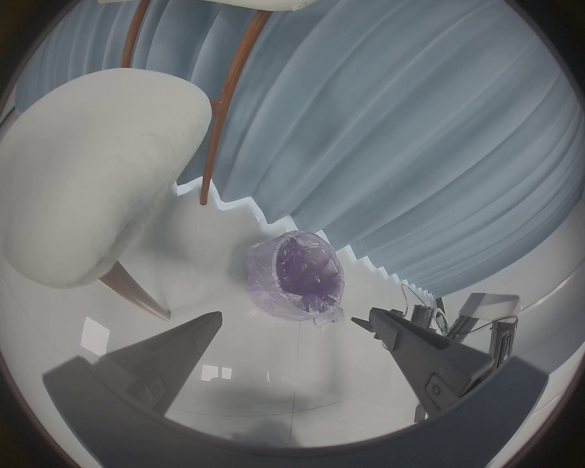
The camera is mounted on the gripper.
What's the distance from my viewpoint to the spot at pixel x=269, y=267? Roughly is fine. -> Roughly 0.34 m.
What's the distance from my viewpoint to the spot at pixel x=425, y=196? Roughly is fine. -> Roughly 0.47 m.
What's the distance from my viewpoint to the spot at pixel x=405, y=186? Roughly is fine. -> Roughly 0.51 m.
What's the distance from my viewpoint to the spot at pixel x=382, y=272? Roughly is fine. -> Roughly 1.06 m.
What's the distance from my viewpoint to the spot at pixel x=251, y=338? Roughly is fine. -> Roughly 0.44 m.
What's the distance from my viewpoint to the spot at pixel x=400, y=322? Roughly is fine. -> Roughly 0.06 m.
